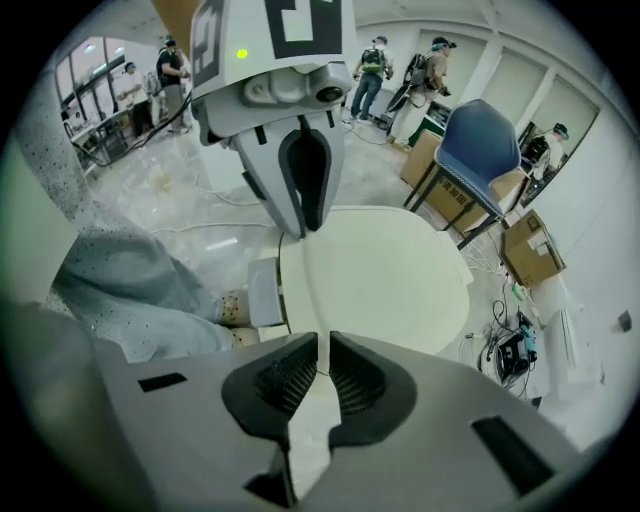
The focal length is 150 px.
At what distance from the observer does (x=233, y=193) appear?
2.493 ft

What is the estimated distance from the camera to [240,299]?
1.543ft

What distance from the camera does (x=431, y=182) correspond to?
1.756ft

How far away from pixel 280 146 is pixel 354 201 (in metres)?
0.88

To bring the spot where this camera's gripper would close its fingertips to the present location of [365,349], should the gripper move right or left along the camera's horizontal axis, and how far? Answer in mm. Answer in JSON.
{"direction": "right", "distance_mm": 31}

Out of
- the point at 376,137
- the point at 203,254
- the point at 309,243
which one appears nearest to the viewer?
the point at 309,243

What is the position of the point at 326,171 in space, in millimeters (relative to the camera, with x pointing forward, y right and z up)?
(133, 3, 83)

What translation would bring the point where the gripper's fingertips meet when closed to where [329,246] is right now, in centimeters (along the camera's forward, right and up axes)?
(5.8, 1.3, 6.7)

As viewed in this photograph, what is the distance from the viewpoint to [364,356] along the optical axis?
2.89 inches

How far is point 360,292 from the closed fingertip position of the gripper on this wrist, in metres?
0.06

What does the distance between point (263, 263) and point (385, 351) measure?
0.12 meters

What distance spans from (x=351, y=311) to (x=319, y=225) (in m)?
0.10

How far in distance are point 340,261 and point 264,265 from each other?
0.08 m

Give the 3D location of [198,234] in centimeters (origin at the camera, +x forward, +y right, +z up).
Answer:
(61.1, -60.8, 12.0)

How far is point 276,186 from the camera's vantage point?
10.6 cm

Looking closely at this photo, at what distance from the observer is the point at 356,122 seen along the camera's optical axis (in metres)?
2.12

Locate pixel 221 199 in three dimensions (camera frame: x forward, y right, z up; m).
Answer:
(0.731, -0.576, 0.336)

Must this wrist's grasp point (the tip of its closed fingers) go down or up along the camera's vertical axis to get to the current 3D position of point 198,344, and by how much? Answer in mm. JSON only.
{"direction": "down", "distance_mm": 143}

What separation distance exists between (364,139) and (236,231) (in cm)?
194.9

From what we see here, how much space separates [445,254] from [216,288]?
70.2cm

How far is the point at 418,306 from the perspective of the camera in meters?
0.14

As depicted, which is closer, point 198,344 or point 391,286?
point 391,286

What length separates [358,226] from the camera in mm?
189

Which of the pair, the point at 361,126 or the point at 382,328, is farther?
the point at 361,126

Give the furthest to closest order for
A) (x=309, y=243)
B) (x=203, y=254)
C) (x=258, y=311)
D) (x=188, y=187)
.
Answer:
(x=188, y=187)
(x=203, y=254)
(x=309, y=243)
(x=258, y=311)

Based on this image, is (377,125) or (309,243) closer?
(309,243)

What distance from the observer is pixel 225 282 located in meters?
0.54
